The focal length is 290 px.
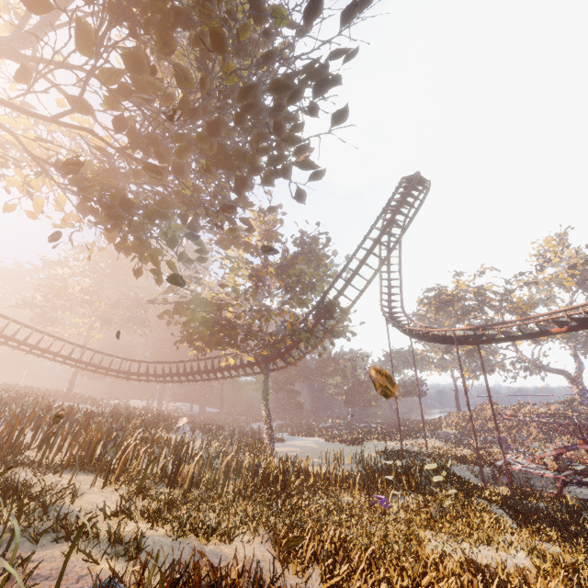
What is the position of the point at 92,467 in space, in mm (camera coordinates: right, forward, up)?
(-6163, 8984, -5292)

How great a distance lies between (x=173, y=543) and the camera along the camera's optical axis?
5.30 meters

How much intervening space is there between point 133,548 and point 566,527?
17690 mm

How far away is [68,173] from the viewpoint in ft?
10.9

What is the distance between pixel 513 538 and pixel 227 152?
1305 centimetres

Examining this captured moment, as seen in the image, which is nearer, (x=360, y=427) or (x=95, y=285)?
(x=95, y=285)

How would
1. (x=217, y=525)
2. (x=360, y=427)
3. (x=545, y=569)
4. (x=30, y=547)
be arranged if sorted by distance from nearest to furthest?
(x=30, y=547) → (x=217, y=525) → (x=545, y=569) → (x=360, y=427)

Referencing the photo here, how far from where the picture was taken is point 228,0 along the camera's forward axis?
216 inches

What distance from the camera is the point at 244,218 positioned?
32.7 feet

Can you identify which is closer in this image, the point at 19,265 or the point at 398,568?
the point at 398,568

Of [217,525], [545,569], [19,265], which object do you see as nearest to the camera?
[217,525]

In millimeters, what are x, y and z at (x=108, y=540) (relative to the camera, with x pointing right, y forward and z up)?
(-3053, 4848, -4067)

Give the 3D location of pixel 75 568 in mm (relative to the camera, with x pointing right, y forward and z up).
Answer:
(-2956, 3982, -3715)

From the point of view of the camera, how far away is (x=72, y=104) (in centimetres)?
493

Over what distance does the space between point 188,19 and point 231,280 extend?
62.8 ft

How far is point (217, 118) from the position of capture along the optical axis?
5309 mm

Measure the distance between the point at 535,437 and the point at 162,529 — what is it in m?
53.0

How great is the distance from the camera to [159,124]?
17.2ft

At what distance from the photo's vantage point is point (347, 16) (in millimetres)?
5398

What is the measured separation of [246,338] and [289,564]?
15391 millimetres

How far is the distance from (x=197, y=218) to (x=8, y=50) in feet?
13.8

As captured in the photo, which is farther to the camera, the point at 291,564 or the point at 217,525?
the point at 217,525

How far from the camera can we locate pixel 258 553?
5480mm
